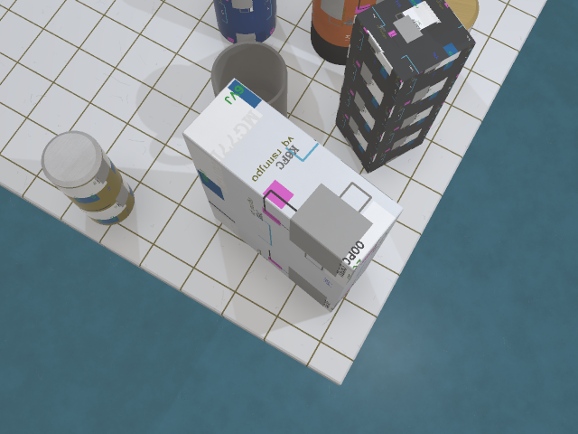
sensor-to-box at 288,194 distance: 44.9 centimetres
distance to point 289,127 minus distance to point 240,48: -16.7 centimetres
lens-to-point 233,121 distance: 46.5 centimetres
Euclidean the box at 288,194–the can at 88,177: 20.2 centimetres
